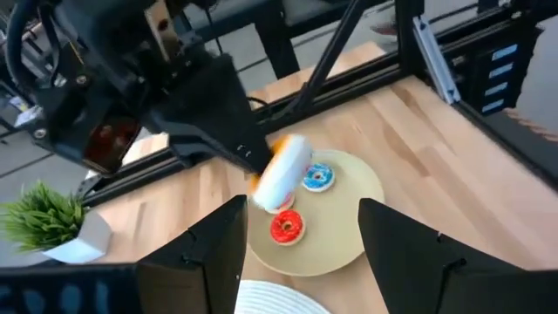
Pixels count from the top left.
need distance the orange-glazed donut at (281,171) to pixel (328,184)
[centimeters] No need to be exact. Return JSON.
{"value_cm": 26}
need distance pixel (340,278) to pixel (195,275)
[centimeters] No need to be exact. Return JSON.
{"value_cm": 31}
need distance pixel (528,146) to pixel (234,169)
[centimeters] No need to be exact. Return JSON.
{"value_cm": 45}
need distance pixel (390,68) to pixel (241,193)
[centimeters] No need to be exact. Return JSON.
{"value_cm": 37}
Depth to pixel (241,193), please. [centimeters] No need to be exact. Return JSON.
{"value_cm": 48}
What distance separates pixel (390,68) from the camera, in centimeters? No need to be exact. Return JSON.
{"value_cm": 55}
